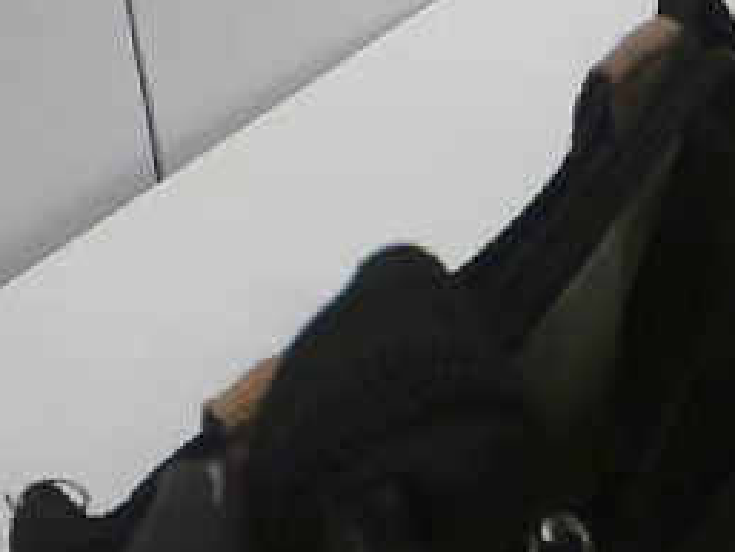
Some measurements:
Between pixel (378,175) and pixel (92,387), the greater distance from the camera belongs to pixel (378,175).
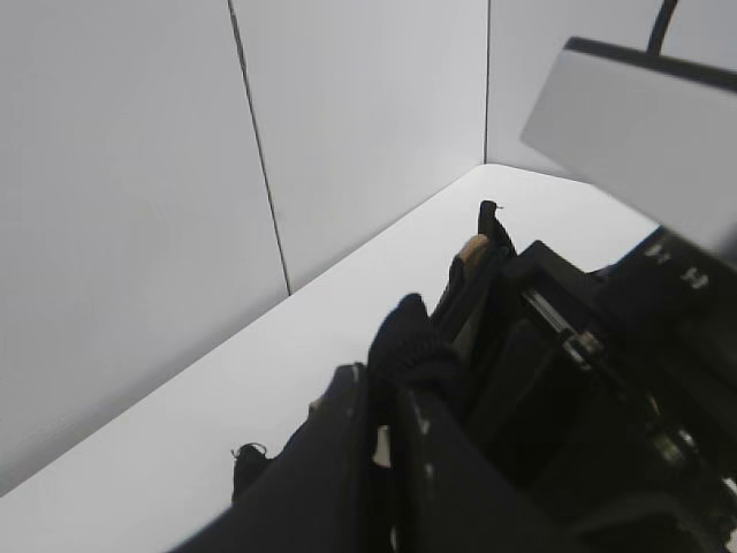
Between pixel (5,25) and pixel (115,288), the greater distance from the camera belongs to pixel (115,288).
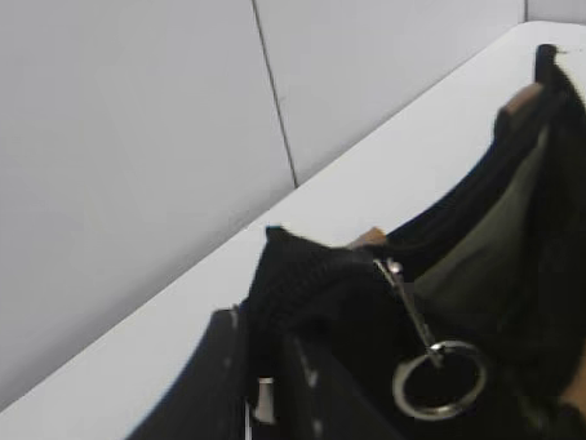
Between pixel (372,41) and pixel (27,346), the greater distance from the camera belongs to pixel (372,41).
